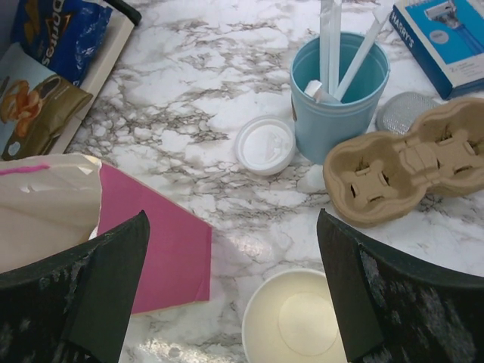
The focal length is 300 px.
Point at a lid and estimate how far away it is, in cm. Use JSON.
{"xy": [265, 141], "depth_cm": 46.3}
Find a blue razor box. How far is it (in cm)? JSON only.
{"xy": [442, 32], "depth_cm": 46.4}
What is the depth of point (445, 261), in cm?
38.0
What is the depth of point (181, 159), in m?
0.51
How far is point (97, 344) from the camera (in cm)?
9.8
